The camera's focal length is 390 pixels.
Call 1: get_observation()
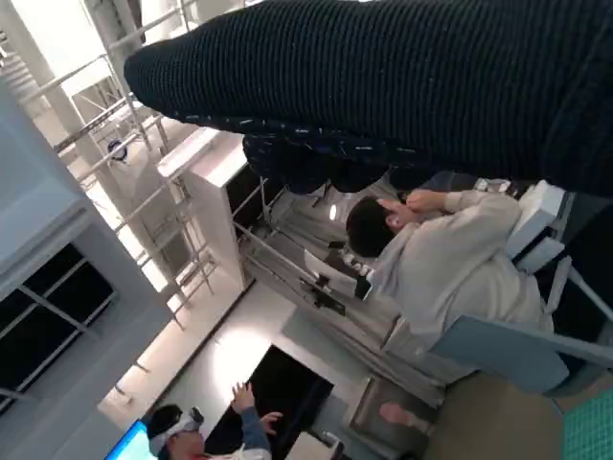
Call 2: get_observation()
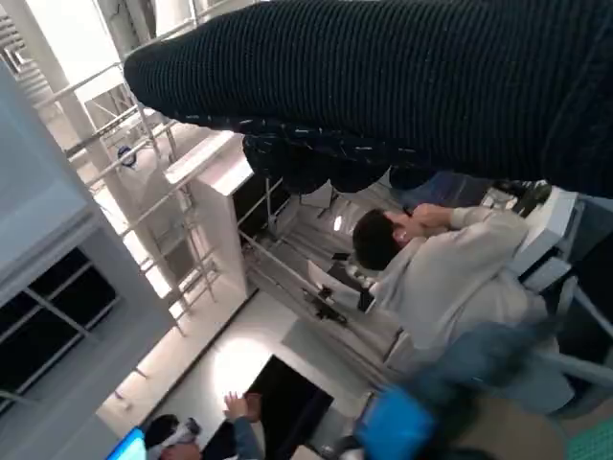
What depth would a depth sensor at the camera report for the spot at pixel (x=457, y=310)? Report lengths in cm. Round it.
~105 centimeters

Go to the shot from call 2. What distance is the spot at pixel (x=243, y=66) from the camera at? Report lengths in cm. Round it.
~8 centimeters

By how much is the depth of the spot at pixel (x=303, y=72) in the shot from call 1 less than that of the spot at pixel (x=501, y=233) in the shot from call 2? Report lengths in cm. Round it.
102 centimeters

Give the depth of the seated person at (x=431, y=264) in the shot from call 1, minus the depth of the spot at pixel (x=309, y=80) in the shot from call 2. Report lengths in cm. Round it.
98 centimeters

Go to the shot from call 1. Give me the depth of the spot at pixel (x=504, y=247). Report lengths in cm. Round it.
~108 centimeters

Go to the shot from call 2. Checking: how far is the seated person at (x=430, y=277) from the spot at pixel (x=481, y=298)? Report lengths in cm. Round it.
~14 centimeters

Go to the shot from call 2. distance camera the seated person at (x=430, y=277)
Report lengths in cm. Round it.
~108 centimeters

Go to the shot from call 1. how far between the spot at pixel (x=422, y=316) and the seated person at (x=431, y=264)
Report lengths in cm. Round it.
~15 centimeters

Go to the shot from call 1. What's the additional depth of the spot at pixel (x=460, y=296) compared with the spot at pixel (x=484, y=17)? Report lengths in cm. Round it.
~96 centimeters

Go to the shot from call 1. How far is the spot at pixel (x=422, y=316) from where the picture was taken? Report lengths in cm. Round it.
~107 centimeters

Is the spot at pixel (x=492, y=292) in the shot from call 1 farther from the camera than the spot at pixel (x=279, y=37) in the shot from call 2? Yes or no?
yes

